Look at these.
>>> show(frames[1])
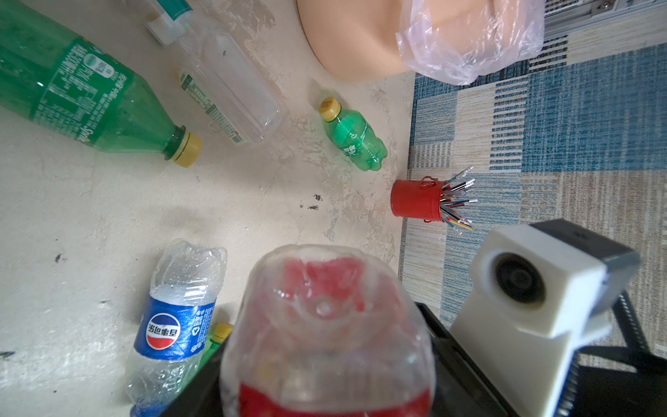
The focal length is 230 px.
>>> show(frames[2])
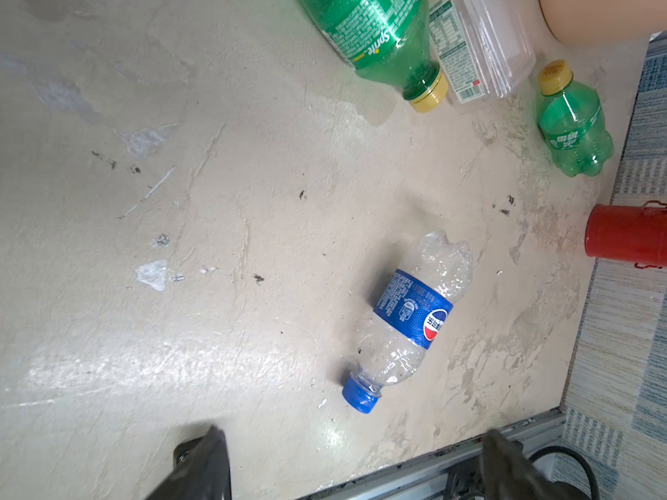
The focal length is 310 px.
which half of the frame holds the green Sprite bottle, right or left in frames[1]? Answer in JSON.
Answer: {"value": "left"}
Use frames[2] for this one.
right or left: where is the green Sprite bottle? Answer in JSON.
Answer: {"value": "right"}
